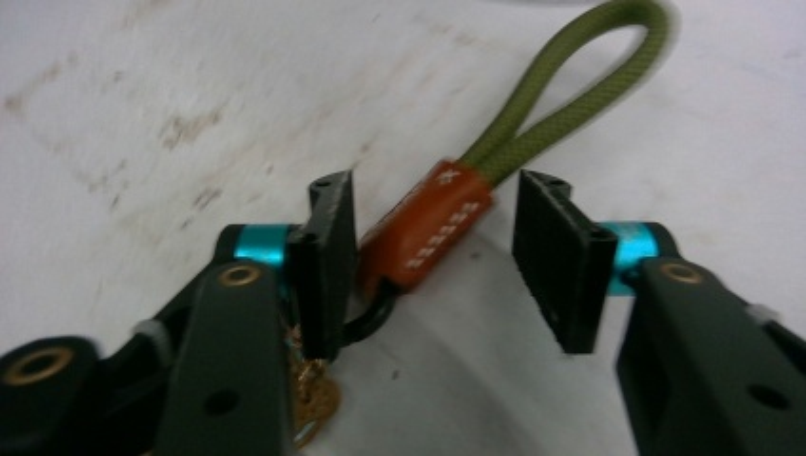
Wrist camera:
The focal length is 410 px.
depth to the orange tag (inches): 4
